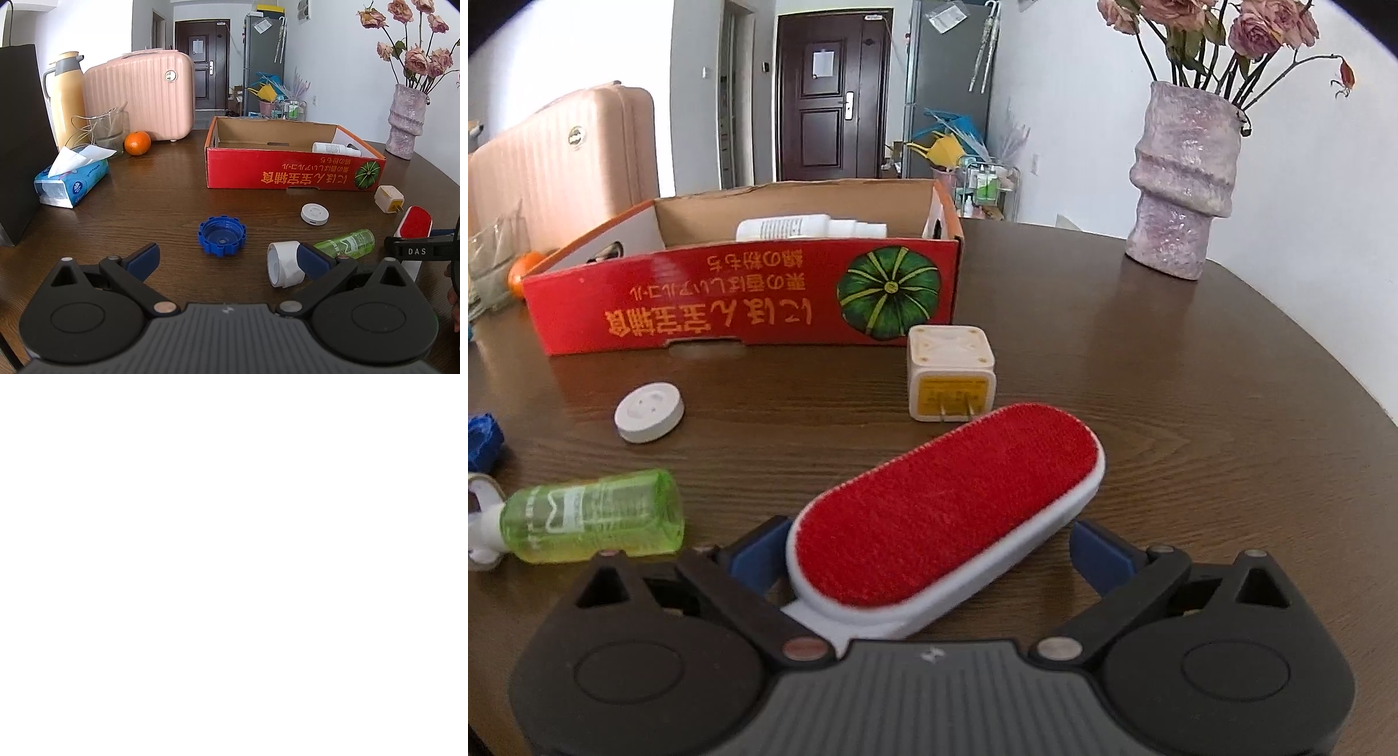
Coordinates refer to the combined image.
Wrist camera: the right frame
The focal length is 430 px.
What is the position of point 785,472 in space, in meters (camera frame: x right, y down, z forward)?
(-0.066, 0.023, 0.183)

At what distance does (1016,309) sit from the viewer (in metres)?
0.327

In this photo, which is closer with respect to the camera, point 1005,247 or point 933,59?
point 1005,247

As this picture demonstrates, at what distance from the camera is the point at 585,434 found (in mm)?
186

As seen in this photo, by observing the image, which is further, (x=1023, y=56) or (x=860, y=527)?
(x=1023, y=56)

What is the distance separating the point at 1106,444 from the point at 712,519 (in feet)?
0.625

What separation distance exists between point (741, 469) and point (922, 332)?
11.1 cm

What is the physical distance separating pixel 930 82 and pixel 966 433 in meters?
3.024

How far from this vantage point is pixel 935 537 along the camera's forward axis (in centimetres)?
11.9

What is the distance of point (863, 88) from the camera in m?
3.432

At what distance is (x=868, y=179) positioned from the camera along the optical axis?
0.391m

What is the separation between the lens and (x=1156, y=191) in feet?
1.327

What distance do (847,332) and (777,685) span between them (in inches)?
9.06

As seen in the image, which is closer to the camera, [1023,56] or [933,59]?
[1023,56]

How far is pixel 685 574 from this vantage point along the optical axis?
72 millimetres

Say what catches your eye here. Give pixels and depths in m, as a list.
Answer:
- cream plug adapter (948,373): 0.195 m
- white disc (649,412): 0.191 m
- red lint brush (943,503): 0.128 m
- white bottle (808,226): 0.239 m
- green bottle (592,514): 0.118 m
- red cardboard box (746,301): 0.236 m

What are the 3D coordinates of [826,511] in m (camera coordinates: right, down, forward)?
(-0.032, 0.026, 0.122)

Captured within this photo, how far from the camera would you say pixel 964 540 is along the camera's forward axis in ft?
0.391
